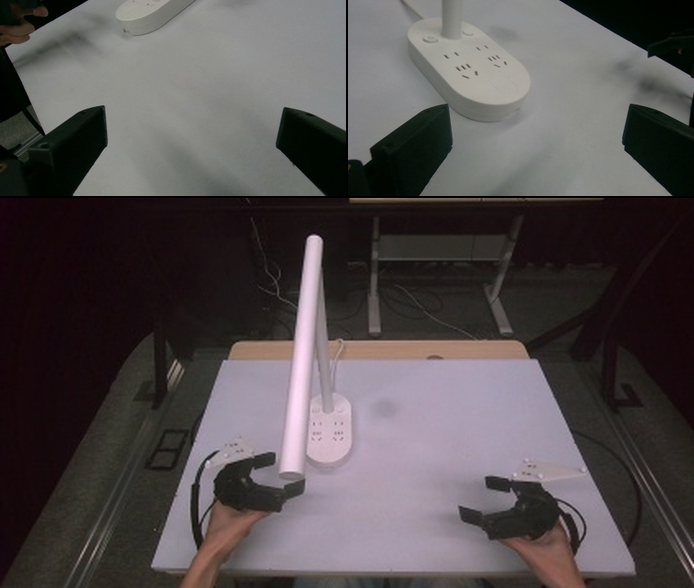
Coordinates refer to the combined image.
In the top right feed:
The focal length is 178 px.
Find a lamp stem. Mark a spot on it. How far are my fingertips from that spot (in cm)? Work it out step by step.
Where the fingertips would meet: at (536, 109), depth: about 11.4 cm
Lamp stem: at (450, 19), depth: about 20.5 cm
Ahead = object depth - fingertip depth = 20.5 - 11.4 = 9.1 cm
Right of the fingertips: about -9.2 cm
Down from the fingertips: about -9.9 cm
Distance = sqrt(ahead^2 + right^2 + down^2) = sqrt(9.1^2 + (-9.2)^2 + (-9.9)^2) = 16.3 cm
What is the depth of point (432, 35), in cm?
21.5
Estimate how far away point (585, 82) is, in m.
0.305
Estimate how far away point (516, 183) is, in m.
0.158
